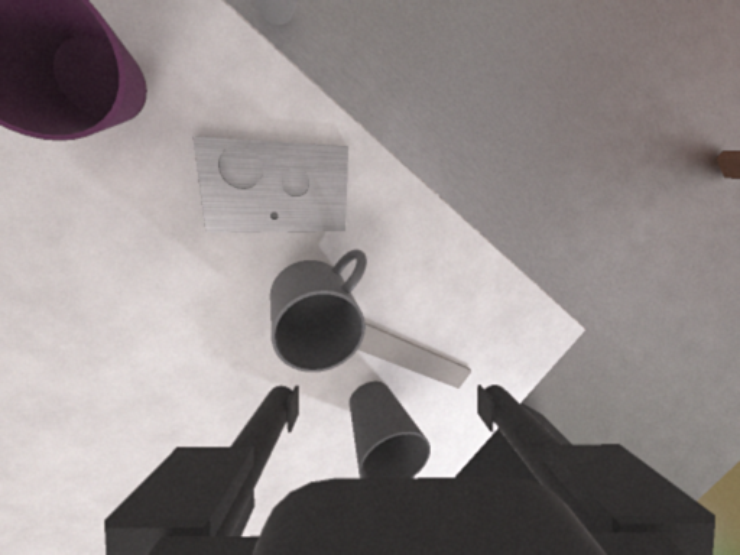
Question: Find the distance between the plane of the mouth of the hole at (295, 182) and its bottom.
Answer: 0.5cm

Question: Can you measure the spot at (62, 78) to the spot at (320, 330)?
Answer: 29.2cm

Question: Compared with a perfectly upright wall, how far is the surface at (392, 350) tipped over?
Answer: 90 degrees

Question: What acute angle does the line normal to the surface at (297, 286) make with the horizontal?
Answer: 0 degrees

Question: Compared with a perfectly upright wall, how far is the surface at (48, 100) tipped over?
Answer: 9 degrees

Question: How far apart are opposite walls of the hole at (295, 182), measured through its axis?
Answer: 2.6cm

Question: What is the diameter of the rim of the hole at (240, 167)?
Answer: 3.6cm

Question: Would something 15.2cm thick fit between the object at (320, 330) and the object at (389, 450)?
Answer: no

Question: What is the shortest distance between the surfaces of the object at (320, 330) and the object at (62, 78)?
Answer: 16.1cm

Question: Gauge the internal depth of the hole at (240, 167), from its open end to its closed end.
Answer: 0.6cm

